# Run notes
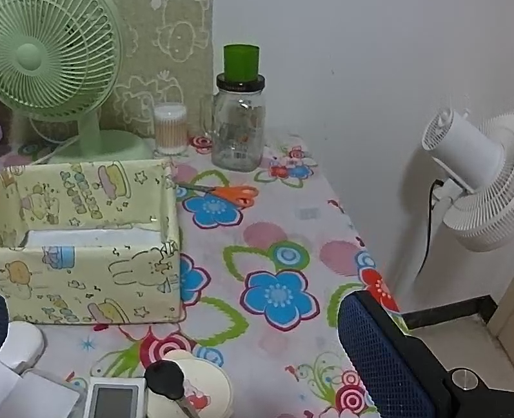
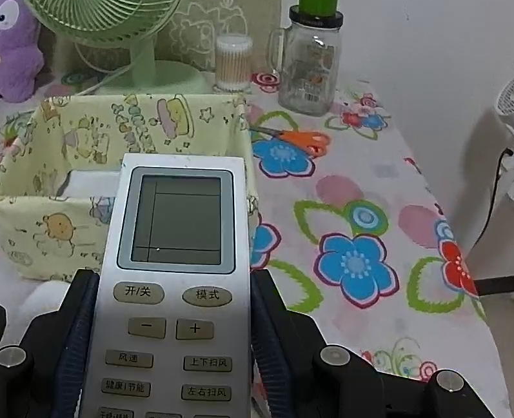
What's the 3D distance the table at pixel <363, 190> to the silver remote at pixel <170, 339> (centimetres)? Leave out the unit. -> 37
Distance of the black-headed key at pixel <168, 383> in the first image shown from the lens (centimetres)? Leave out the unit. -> 29
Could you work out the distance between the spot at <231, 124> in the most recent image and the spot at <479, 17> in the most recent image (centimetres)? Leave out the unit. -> 57
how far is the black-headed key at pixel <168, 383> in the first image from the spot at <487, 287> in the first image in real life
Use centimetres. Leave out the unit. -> 135
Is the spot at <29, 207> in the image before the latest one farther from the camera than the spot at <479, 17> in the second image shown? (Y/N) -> N
